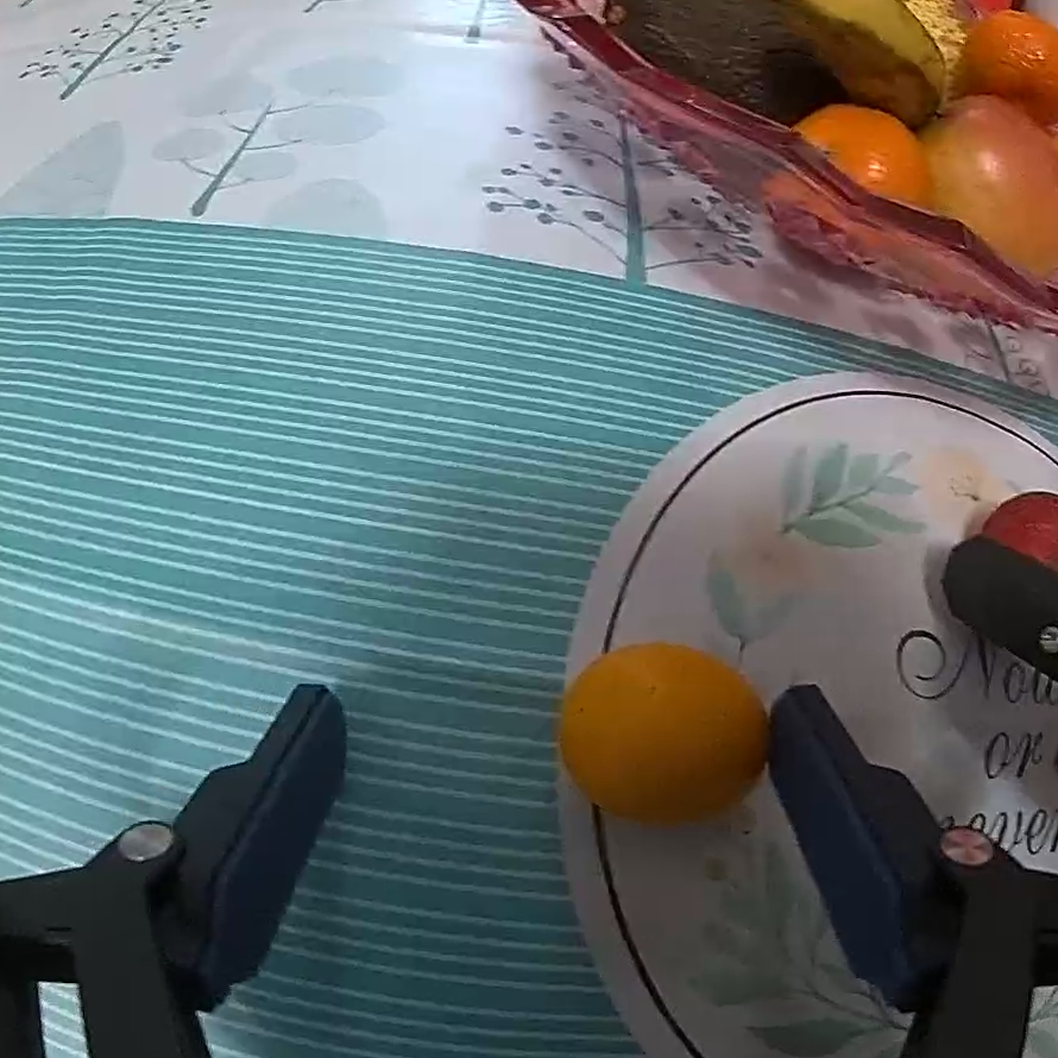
- Is the breadth of the yellow fruit at <660, 731> smaller than 0.02m? (Y/N)
= N
- From where the camera stands, is the dark avocado at <713, 33> or the yellow fruit at <660, 731> closer?
= yellow fruit
